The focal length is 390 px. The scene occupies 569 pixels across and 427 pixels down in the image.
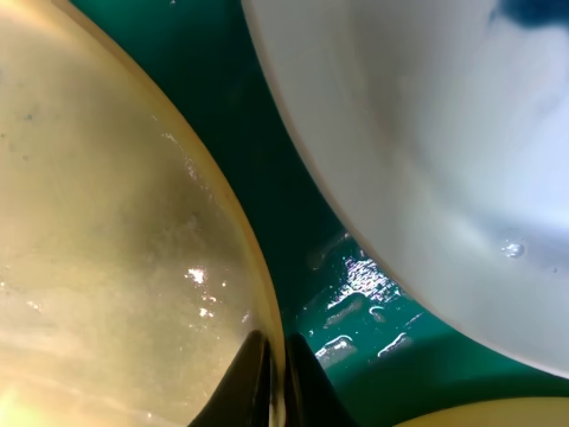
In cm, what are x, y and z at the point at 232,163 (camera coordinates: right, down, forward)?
(-1.1, -1.1, 8.2)

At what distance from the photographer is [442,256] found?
8.2 centimetres

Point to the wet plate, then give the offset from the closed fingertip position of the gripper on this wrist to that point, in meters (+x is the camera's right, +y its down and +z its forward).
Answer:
(55, 237), offset (-0.054, -0.028, -0.002)

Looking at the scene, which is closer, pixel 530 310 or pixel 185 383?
pixel 530 310

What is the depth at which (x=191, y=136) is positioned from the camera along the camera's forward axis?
0.08 meters

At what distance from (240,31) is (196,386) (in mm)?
93

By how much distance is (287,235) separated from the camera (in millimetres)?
87

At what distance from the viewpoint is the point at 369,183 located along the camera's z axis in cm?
8.2

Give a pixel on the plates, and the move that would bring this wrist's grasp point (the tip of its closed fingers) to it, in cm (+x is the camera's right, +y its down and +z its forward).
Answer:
[421, 243], offset (3.2, -2.8, -1.3)

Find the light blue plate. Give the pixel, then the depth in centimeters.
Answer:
(468, 154), 8.0 centimeters

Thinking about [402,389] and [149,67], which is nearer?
[149,67]

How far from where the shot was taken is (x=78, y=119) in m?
0.08

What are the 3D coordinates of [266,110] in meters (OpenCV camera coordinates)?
(-0.004, -0.021, 0.078)

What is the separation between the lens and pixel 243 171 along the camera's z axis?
0.08 metres

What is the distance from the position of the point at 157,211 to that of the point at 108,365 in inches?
2.07

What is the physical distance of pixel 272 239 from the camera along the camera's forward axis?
8.7 cm

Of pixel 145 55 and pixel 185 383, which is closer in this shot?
pixel 145 55

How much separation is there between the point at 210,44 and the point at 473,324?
0.08 meters

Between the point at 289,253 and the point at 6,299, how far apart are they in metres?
0.08

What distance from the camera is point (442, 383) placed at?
0.338 ft
